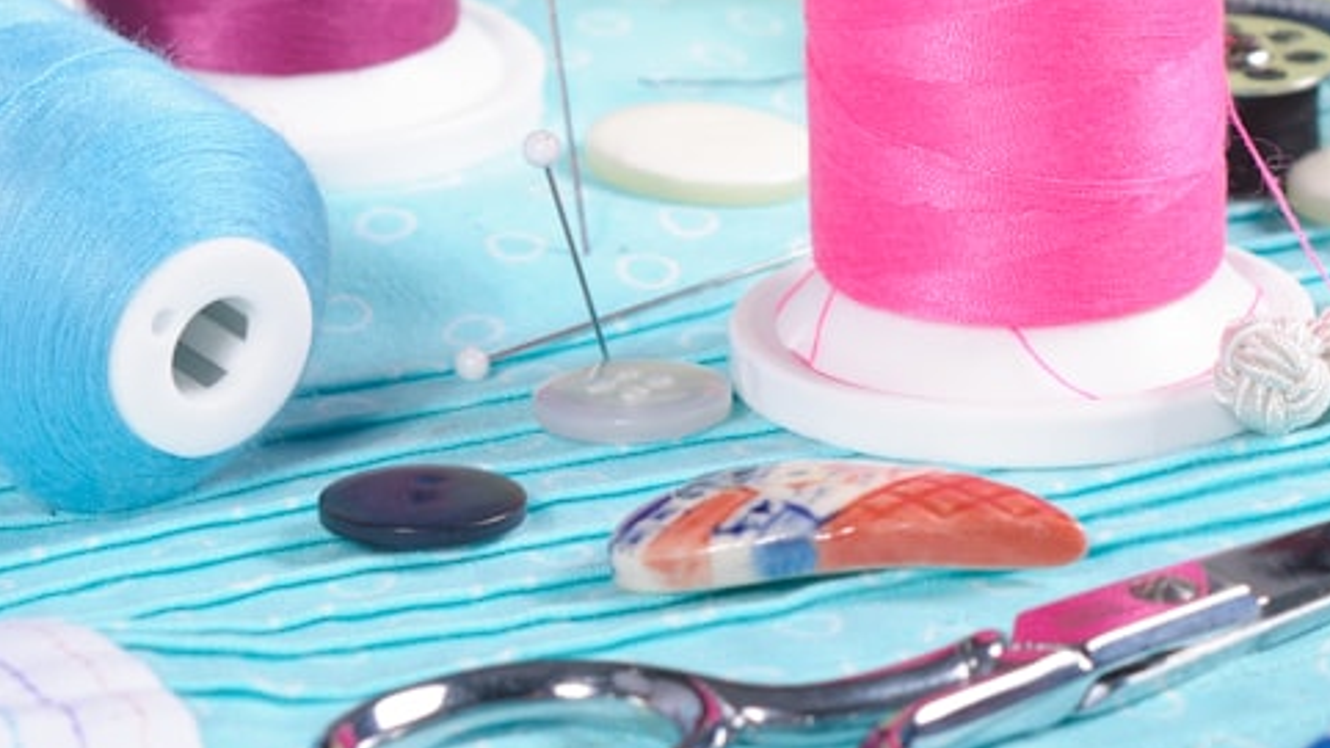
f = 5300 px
If I'm looking through this camera, how far away is the pink thread spool near <1008, 81>? Give it in inches. Digits only.
17.3

which of pixel <1289, 713> and the sewing pin near <556, 40> does the camera see from farther away
sewing pin near <556, 40>

depth of the white spool cap near <1000, 371>
Give it in inches. Digits only.
17.5

I'd like the distance from the camera to pixel <867, 299>. Give it in inches. Digits only.
17.8

What depth does the camera see pixel <895, 125> at? Give it in inches. Digits only.
17.5

How far from the white spool cap near <1000, 371> is the pink thread spool near <1008, 81>? Give it in inches. Digits only.
1.0

how far apart pixel <895, 125> and the sewing pin near <556, 40>
Give it in inches. Digits only.
1.8

